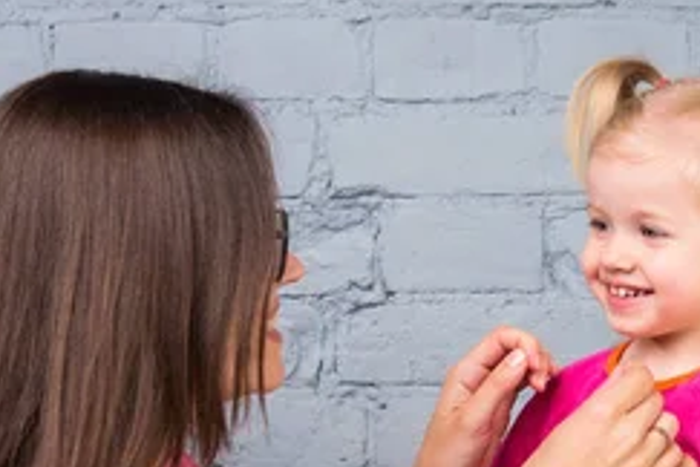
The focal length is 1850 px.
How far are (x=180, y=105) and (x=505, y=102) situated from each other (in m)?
0.76

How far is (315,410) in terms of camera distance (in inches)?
85.6

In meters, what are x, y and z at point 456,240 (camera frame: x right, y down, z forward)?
(0.12, 0.01, 2.14)

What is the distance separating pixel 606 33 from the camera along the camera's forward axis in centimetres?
212

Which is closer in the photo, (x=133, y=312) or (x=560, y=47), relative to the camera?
(x=133, y=312)

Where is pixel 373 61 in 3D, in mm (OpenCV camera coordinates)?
(28, -197, 2167)

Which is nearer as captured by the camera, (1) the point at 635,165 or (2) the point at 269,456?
(1) the point at 635,165

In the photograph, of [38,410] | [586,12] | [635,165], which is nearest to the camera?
[38,410]

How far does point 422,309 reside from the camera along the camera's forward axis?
84.5 inches

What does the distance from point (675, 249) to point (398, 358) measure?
0.62 metres

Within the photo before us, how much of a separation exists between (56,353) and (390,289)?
0.84m

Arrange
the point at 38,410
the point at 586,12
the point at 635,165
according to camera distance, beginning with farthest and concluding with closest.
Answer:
the point at 586,12
the point at 635,165
the point at 38,410

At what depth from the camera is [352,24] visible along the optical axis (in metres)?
2.17

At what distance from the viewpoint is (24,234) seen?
4.53 feet

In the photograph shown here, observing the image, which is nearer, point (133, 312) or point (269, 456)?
point (133, 312)

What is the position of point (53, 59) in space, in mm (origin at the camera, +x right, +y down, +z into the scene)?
(-345, -202, 2234)

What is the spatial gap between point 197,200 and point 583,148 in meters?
0.46

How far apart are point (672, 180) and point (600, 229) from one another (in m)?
0.09

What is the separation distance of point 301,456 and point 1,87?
0.56 m

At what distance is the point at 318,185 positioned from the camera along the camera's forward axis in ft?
7.12

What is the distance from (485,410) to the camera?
1.67 metres

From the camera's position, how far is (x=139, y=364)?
137 cm

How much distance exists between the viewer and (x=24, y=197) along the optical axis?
1386 millimetres
